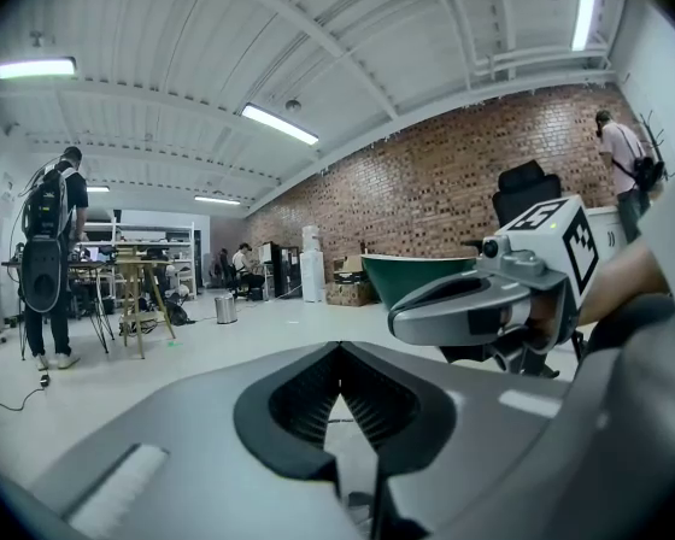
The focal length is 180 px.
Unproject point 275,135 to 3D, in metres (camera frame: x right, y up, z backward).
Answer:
(-1.012, 2.142, -2.407)

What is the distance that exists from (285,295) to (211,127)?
3357 mm

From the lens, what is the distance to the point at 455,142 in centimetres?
176.1

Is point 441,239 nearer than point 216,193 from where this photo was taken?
Yes

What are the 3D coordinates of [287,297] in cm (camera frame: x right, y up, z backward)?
(-101.5, -55.7, -362.9)

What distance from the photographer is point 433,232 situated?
2097 millimetres

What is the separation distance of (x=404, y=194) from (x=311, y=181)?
202.3 centimetres

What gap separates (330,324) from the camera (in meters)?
1.75

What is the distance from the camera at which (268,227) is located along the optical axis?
4581 millimetres

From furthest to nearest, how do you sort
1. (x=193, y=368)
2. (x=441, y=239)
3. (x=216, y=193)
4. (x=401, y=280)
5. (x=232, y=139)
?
(x=216, y=193), (x=232, y=139), (x=441, y=239), (x=401, y=280), (x=193, y=368)

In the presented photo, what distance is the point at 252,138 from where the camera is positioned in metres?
2.58

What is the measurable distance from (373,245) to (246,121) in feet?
8.86

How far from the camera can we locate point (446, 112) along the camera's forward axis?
5.682 ft

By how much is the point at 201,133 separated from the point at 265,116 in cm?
148.5

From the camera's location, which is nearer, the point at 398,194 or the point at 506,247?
the point at 506,247

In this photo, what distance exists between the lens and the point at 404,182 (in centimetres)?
228.2

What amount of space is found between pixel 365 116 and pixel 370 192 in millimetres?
1301

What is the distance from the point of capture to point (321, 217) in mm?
3318

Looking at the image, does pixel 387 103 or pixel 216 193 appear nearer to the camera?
pixel 387 103

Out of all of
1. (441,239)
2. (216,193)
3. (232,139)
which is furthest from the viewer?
(216,193)

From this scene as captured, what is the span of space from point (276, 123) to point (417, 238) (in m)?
2.39

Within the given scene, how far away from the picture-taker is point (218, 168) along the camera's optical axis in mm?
3109

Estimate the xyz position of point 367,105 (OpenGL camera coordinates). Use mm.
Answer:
(436, 2475, -2114)
